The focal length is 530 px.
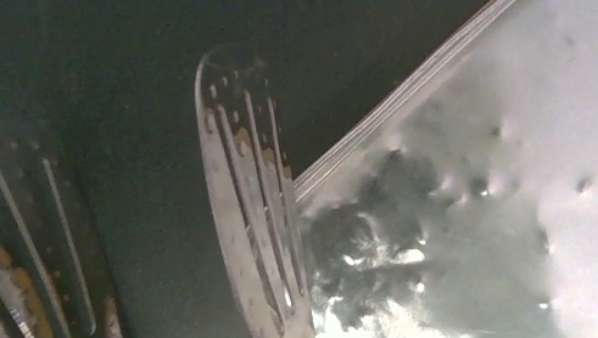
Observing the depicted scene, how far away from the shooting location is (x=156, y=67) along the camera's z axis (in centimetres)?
13.1

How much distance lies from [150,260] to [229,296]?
2.2 cm

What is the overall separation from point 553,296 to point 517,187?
3.1 centimetres

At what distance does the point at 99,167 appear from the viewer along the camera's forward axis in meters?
0.132

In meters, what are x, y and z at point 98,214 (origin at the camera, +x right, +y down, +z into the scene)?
(-0.051, 0.012, 0.133)

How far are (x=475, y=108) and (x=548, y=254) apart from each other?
0.044 meters

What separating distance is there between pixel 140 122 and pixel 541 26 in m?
0.105

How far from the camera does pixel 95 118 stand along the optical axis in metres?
0.131

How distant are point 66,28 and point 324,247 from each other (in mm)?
84

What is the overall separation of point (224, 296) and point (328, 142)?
0.048 m

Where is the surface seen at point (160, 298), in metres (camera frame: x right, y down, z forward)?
(-0.036, 0.034, 0.136)

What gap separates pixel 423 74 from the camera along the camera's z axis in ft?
0.445

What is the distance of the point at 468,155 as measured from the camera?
0.137 metres

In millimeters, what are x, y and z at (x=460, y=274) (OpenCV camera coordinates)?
(42, 28, 138)

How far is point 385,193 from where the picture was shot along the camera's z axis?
0.137 m

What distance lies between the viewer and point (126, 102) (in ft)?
0.431

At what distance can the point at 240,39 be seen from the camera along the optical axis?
5.22 inches

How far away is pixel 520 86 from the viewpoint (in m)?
0.136
